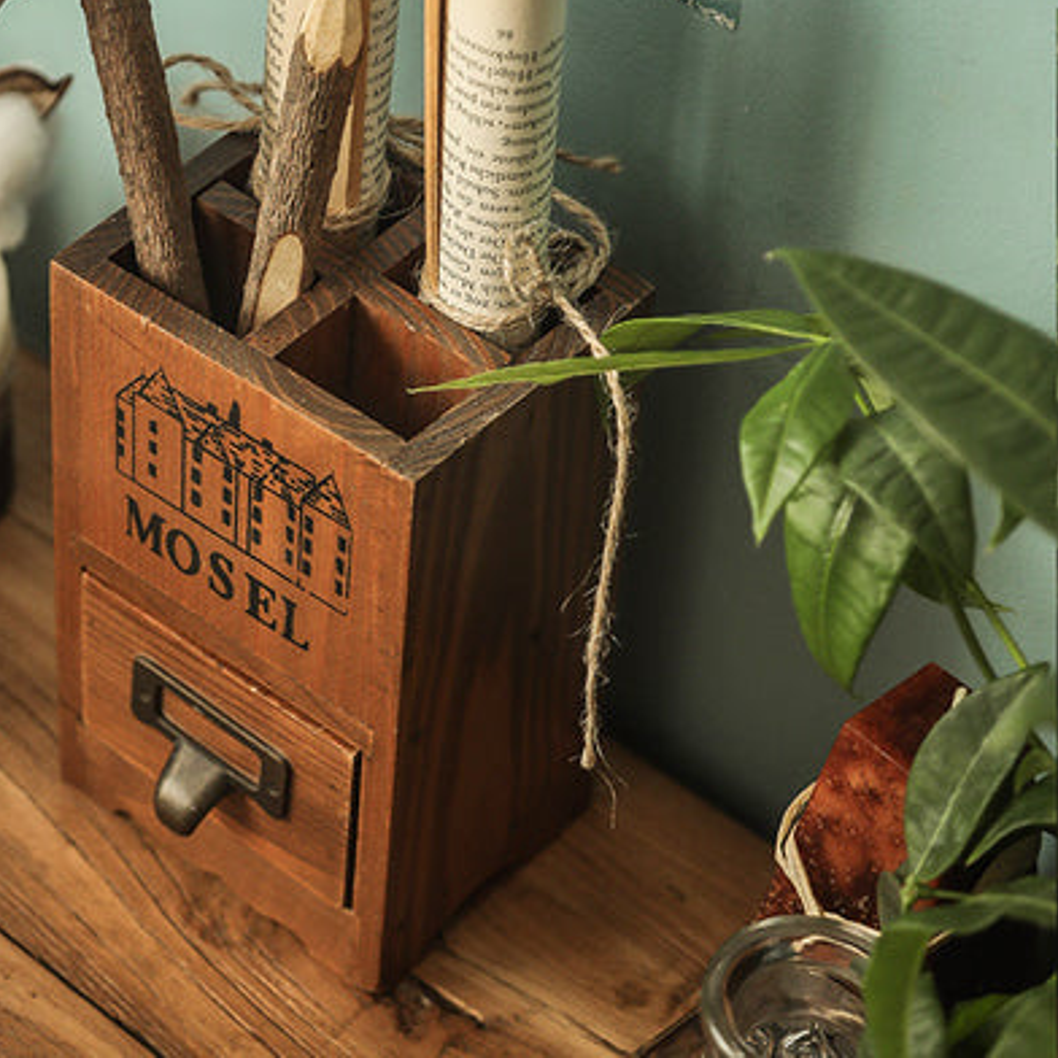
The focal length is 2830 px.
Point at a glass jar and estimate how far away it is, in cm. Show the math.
Position in the image: (786, 989)
Edges: (703, 1024), (870, 954)
Size in pixels = √((870 − 703)² + (1024 − 954)²) = 181 px
Physical size ≈ 3.5 cm
Depth = focal length × physical size / size in pixels = 2830 × 3.5 / 181 = 54.7 cm
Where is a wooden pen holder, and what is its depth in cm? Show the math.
Position in the image: (319, 576)
Edges: (206, 155), (416, 956)
Size in pixels = √((416 − 206)² + (956 − 155)²) = 828 px
Physical size ≈ 17.1 cm
Depth = focal length × physical size / size in pixels = 2830 × 17.1 / 828 = 58.4 cm
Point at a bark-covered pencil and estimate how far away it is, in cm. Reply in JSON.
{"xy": [120, 9], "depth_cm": 55.2}
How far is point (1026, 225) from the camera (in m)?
0.544
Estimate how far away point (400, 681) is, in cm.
56.0
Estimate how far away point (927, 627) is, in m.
0.600
